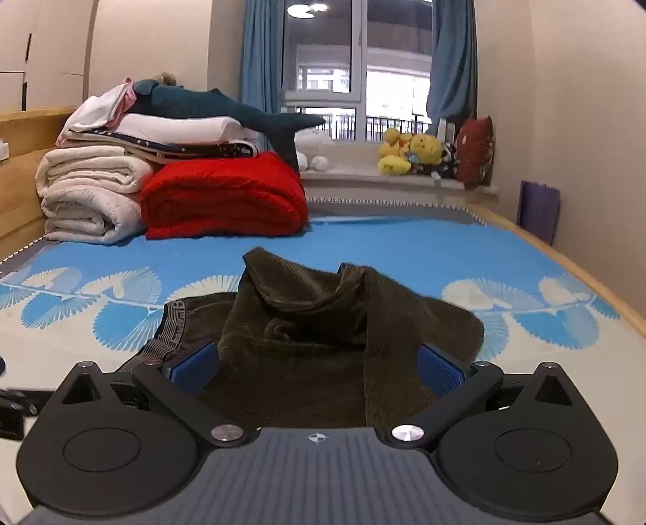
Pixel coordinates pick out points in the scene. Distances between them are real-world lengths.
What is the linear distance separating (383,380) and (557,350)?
0.375 meters

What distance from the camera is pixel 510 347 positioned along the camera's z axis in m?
0.476

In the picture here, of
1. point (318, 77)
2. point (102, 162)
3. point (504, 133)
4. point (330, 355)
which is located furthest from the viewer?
point (318, 77)

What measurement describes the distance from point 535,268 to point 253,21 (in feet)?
7.097

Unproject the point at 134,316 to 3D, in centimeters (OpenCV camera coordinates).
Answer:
(-39.2, 10.9, 54.4)

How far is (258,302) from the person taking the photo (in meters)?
0.518

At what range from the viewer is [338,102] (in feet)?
6.801

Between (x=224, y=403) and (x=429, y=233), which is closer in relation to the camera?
(x=224, y=403)

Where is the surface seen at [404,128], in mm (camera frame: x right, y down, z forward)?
(615, -1010, 2107)

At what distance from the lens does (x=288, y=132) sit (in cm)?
102.9

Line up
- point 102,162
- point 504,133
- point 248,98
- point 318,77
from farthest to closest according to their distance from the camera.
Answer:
point 318,77 → point 248,98 → point 504,133 → point 102,162

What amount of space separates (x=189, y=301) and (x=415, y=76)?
2290 millimetres

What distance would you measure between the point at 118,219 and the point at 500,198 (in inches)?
68.27

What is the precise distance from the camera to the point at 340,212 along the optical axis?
1.269m

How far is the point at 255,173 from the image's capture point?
925 millimetres

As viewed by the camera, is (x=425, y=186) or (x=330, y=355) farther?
(x=425, y=186)

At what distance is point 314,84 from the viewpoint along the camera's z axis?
6.740ft

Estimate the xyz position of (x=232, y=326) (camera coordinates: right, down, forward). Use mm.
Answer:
(-138, 96, 445)

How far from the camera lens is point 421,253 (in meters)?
0.896

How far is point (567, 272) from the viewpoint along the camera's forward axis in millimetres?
718

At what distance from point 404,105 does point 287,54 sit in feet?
3.220

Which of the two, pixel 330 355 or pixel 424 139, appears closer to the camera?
pixel 330 355

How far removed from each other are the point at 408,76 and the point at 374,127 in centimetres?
51.7
